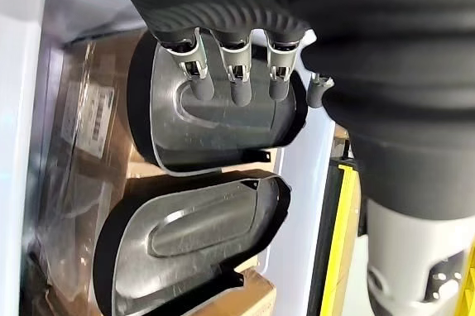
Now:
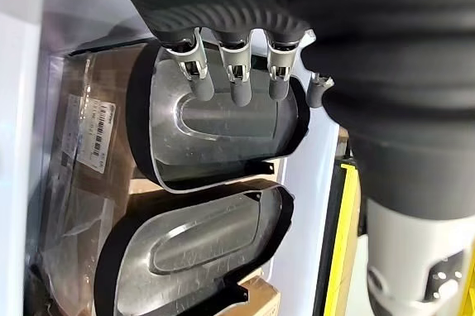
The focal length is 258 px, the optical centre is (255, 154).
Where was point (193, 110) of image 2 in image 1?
[192, 97]
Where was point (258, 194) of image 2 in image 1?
[255, 183]
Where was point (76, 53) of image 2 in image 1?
[77, 40]
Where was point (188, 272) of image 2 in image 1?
[185, 257]
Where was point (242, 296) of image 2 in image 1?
[238, 281]
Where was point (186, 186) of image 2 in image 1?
[185, 169]
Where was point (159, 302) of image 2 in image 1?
[156, 285]
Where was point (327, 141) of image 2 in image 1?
[324, 135]
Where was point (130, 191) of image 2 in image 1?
[128, 175]
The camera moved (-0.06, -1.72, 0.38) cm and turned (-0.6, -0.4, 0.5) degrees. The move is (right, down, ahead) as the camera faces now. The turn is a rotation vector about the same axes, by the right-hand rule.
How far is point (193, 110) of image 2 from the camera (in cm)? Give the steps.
Match in image 1: (192, 97)
Lens distortion: small
With the camera's turn undone = (192, 97) rotated by (0.6, 0.4, -0.5) degrees = (193, 95)
Disparity in y = 95 - 110 = -15 px
Pixels from centre = 95 - 154 = -59 px
Depth = (focal length · move down - pixels from centre · move ahead) / disparity = (258 · (-1.72) - (-59) · 0.38) / (-15) = (-443.76 - (-22.42)) / (-15) = -421.34 / (-15) = 28.1 cm
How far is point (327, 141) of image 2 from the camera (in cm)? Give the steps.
Match in image 1: (324, 135)
Lens distortion: small
With the camera's turn undone = (324, 135) rotated by (0.6, 0.4, -0.5) degrees = (326, 132)
Disparity in y = 132 - 141 = -9 px, too small to triangulate
Depth ≈ 47.4 cm
